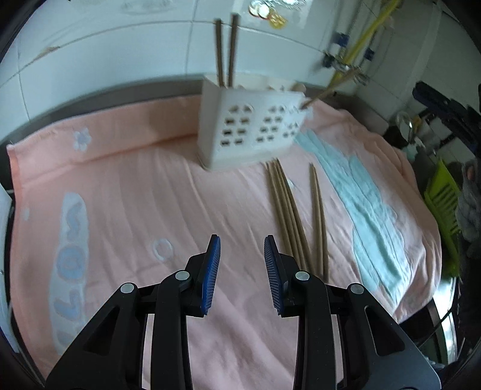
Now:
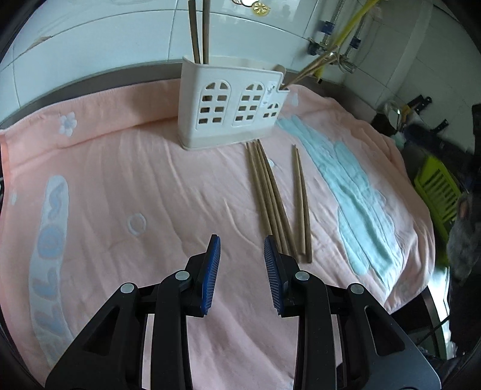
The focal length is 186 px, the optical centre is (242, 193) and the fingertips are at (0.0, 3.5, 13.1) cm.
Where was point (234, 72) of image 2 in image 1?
[258, 95]
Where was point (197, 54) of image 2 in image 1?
[220, 76]
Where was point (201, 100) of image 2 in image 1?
[223, 122]
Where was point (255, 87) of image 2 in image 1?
[277, 109]
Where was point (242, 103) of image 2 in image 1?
[263, 124]
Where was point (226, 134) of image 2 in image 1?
[247, 154]
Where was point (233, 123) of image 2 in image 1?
[253, 144]
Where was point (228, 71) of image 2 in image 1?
[251, 94]
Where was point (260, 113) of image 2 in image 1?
[280, 133]
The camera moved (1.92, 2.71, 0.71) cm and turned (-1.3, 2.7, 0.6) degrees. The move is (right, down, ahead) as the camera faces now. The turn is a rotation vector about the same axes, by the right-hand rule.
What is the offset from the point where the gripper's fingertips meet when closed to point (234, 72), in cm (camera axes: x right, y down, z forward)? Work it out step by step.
Same point in image 1: (258, 95)
Lens distortion: too large to triangulate
Depth by eye ≈ 20.8 cm
Right of the camera ≈ -1.0 cm
Down from the camera ≈ -16.1 cm
Offset = (right, down, depth) − fingertips = (-1.0, -16.1, 20.8) − (0.0, 3.5, 13.1) = (-1.0, -19.6, 7.7) cm
Is that point where the fingertips would close? no
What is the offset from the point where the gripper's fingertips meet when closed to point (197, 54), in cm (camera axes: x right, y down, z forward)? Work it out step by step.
Same point in image 1: (220, 76)
Lens distortion: too large to triangulate
Depth by eye ≈ 16.6 cm
Right of the camera ≈ -5.3 cm
Down from the camera ≈ -16.3 cm
Offset = (right, down, depth) − fingertips = (-5.3, -16.3, 16.6) − (0.0, 3.5, 13.1) = (-5.3, -19.8, 3.5) cm
Is that point where the fingertips would close? no
